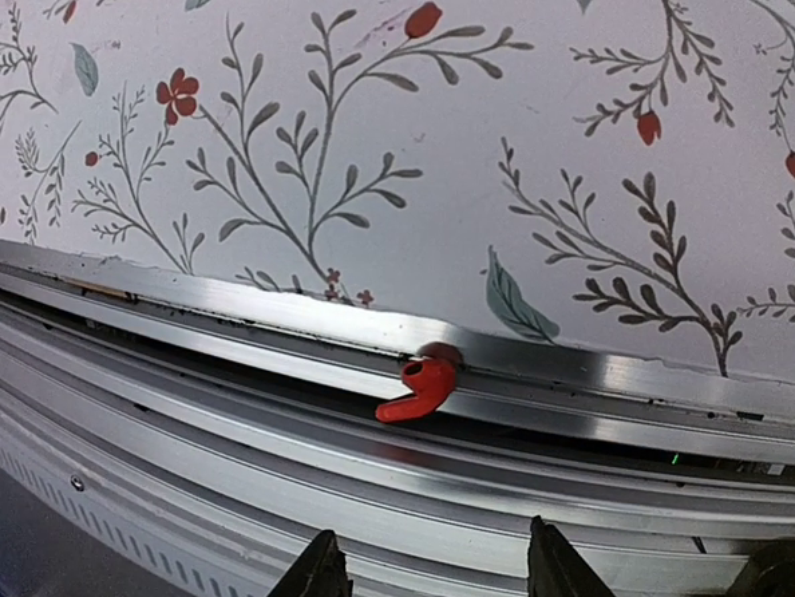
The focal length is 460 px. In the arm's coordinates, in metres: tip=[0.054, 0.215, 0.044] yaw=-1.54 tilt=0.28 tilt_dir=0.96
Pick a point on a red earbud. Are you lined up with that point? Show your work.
Red earbud: at (430, 378)
Going straight down, the gripper lands at: (467, 442)
Error right in the image ≈ -0.011 m
Error up in the image ≈ 0.022 m
Image right, in the arm's axes = (cos(yaw), sin(yaw)) = (cos(-1.54), sin(-1.54)) = (0.031, -1.000)
Image up, in the arm's axes = (-sin(yaw), cos(yaw)) = (1.000, 0.031)
Move = error right × image right + error up × image up = -0.011 × (0.031, -1.000) + 0.022 × (1.000, 0.031) = (0.022, 0.012) m
Target = tip + move = (0.054, 0.215) + (0.022, 0.012) = (0.076, 0.227) m
Distance to move = √(0.022² + 0.012²) = 0.025 m
Lined up (within 0.02 m)? 0.025 ≥ 0.02, so no
